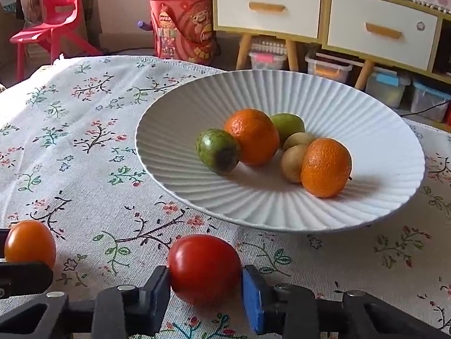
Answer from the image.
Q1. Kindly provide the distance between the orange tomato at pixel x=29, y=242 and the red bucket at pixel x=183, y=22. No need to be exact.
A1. Approx. 114 cm

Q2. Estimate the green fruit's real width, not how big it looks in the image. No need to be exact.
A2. Approx. 3 cm

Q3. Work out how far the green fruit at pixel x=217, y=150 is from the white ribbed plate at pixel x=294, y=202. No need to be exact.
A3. Approx. 6 cm

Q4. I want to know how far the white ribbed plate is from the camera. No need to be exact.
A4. Approx. 19 cm

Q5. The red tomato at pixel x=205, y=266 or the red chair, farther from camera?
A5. The red chair

